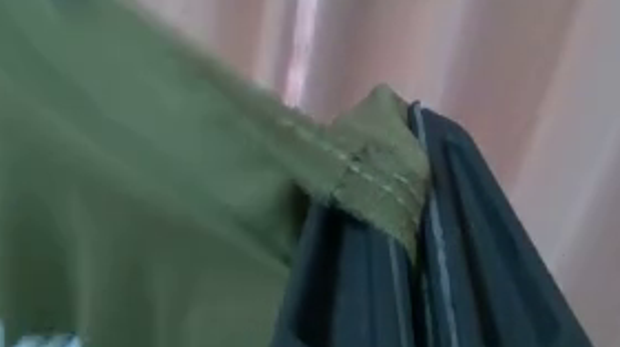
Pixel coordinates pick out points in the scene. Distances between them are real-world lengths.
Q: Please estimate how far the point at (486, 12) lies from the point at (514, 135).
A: 5.1 inches
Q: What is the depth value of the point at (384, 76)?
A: 30.7 inches
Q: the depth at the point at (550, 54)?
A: 25.4 inches
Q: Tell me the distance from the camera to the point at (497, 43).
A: 26.4 inches
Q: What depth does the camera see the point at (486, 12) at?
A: 26.0 inches
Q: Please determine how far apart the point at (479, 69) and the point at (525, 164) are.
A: 4.5 inches
